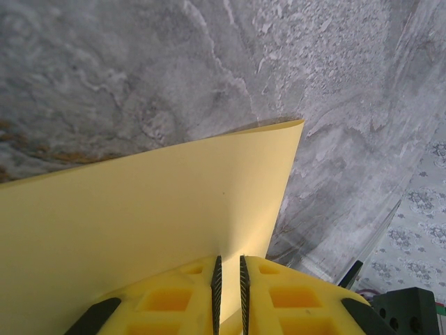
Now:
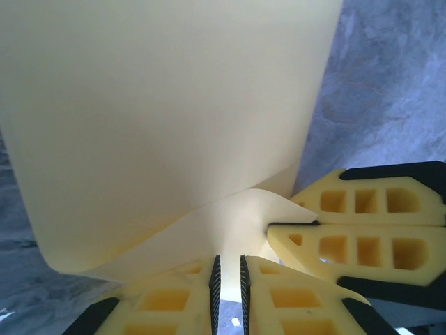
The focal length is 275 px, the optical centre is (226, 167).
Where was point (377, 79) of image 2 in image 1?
[316, 210]
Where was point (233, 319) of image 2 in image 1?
out of view
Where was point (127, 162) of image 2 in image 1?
out of view
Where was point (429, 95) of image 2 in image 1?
[372, 182]
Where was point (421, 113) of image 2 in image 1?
[367, 195]
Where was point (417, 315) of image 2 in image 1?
out of view
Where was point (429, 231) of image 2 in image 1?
out of view
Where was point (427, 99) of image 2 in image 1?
[370, 185]
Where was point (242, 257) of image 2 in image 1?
on the gripper
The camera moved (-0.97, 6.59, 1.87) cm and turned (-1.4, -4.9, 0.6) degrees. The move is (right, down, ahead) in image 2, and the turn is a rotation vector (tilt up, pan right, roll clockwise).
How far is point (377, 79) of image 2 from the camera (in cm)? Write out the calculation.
In image 1: (316, 210)
Lens distortion: small
Corrected for the turn = (316, 210) rotated by (1.4, 4.9, -0.6) degrees = (343, 203)
Parallax in y = 203 - 79 = 124 px
Pixels from centre = 203 - 167 = 36 px
Depth = (focal length * move down - pixels from centre * move ahead) / parallax = (275 * 6.59 - 36 * 1.87) / 124 = (1812.25 - 67.32) / 124 = 1744.93 / 124 = 14.1 cm
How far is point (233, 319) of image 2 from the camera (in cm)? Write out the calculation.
In image 1: out of view, so can't triangulate
Depth ~ 14.9 cm
